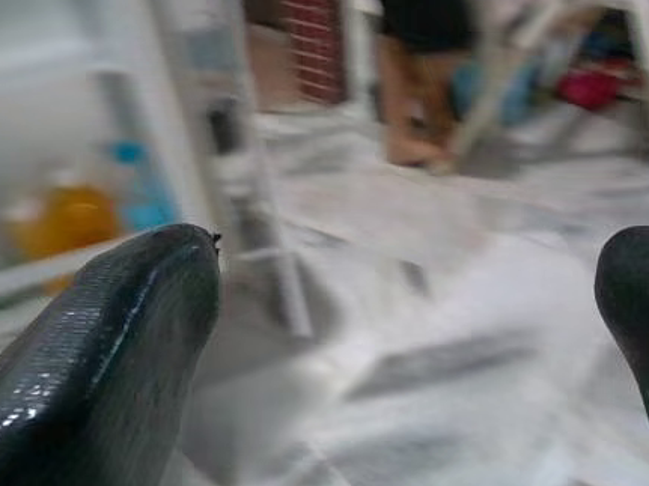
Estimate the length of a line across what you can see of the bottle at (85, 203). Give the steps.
Real size ≈ 8.8 cm
Opposite edges: (48, 213), (110, 198)
Size in pixels = √((110 − 48)² + (213 − 198)²) = 64 px
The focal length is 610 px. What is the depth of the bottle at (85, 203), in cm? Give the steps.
Distance = focal length × real size / size in pixels = 610 × 8.8 / 64 = 83.9 cm
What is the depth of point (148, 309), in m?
0.071
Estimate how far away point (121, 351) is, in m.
0.065
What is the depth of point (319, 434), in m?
0.961
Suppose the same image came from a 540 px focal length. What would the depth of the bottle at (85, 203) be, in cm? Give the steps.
Distance = focal length × real size / size in pixels = 540 × 8.8 / 64 = 74.2 cm
